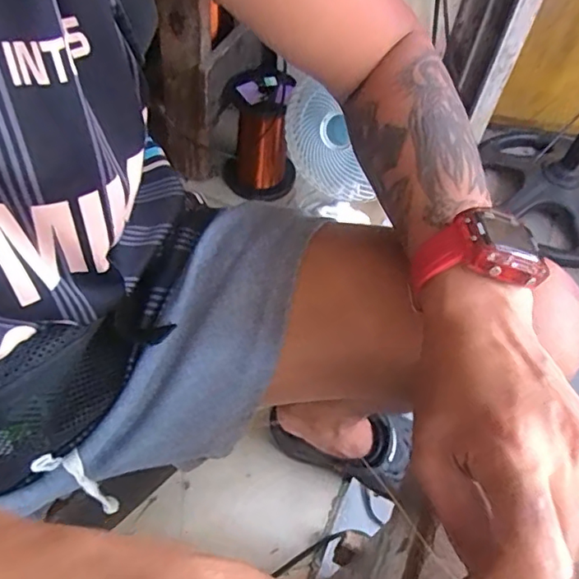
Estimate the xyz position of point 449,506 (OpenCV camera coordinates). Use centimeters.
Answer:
(6.6, 8.9, 22.6)

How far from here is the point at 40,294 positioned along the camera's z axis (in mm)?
305

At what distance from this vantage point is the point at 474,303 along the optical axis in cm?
27.0

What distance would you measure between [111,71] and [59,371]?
19.6cm

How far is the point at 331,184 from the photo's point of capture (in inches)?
33.26

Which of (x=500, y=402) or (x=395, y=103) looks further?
(x=395, y=103)

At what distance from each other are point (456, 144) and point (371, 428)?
0.476 meters

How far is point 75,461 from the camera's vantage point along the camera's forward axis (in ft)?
1.233

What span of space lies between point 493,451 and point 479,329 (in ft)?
0.230

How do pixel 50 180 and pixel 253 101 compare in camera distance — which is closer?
pixel 50 180

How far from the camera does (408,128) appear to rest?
0.343 m

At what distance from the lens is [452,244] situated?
282 millimetres

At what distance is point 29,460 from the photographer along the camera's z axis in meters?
0.351

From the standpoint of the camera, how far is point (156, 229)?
426 millimetres

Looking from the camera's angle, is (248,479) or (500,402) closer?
(500,402)

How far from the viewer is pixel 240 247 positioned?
414 millimetres

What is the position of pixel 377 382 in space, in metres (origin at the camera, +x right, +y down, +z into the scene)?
(0.062, 0.065, 0.384)

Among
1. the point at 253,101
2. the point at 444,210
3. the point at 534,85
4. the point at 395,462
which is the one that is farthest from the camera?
the point at 534,85

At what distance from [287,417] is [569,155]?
1029mm

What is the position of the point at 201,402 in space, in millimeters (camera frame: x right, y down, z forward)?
(-67, 87, 422)

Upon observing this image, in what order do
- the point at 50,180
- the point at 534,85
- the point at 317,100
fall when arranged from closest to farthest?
the point at 50,180 → the point at 317,100 → the point at 534,85

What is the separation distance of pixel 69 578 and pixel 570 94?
1.538 metres

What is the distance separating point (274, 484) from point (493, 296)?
56.3 centimetres
